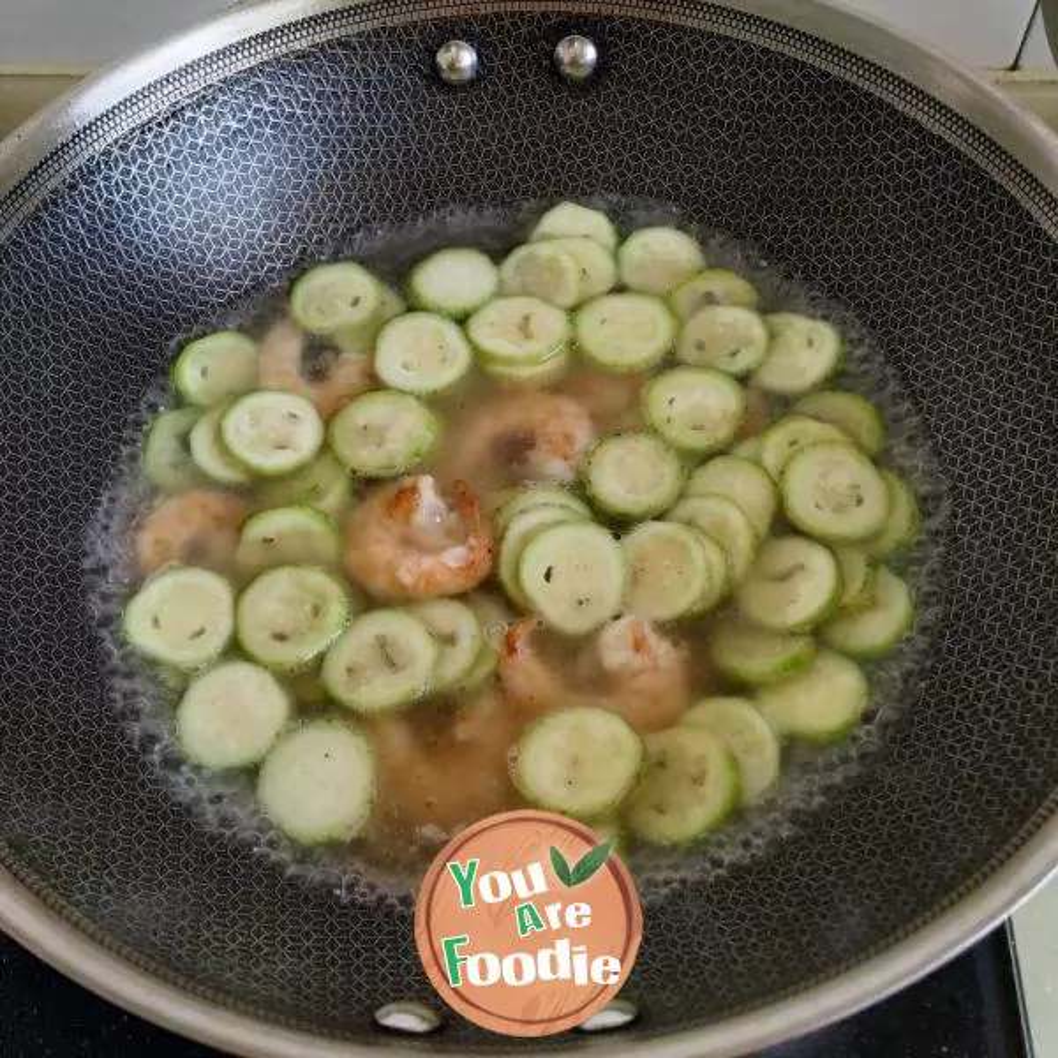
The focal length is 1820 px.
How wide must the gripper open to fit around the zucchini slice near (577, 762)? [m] Something like 0.034 metres.
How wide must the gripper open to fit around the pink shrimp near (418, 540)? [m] Something like 0.041 metres.
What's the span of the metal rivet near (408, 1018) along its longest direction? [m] I'd guess 0.015 metres.
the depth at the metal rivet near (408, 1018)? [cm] It's 41.7 centimetres away.
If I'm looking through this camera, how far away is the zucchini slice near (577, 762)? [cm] Approximately 46.8 centimetres.
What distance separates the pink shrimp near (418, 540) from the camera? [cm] Its depth is about 51.0 centimetres.
